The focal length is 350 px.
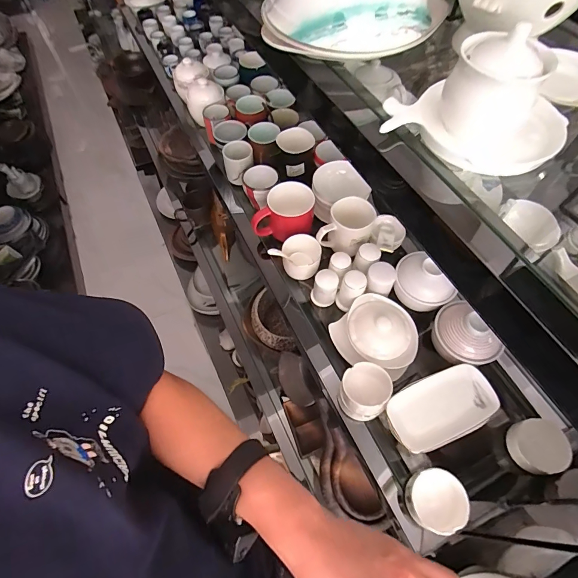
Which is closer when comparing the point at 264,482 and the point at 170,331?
the point at 264,482

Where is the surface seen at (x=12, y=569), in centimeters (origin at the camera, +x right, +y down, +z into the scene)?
(-13.0, 13.2, 16.5)

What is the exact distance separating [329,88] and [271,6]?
0.109m

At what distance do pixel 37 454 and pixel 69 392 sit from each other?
0.169ft

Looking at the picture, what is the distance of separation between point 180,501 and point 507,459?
50.0 cm

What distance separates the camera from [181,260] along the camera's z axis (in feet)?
5.661

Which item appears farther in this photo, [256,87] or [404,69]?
[256,87]

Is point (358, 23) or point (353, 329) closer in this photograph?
point (358, 23)

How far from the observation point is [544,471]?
1.638 feet

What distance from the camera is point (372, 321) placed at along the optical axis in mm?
570

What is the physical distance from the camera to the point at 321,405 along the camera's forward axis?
0.714 metres

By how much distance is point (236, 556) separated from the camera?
334 mm

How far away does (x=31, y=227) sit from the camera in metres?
1.804

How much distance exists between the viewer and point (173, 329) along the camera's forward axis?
1.740 meters

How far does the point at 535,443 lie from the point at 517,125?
450 mm

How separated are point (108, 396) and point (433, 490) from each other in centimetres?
44.9

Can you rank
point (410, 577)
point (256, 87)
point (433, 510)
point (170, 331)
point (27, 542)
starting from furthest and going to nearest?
point (170, 331), point (256, 87), point (433, 510), point (410, 577), point (27, 542)

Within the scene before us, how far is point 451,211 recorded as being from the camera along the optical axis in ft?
1.421

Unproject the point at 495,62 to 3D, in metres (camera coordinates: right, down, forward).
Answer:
(0.182, -0.199, 0.310)

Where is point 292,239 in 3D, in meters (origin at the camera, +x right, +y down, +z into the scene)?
(0.006, -0.093, 0.660)

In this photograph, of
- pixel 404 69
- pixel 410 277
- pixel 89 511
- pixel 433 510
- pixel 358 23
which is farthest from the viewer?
pixel 404 69

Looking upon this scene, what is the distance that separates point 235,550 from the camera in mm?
333

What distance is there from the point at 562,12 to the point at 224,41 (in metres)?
0.965
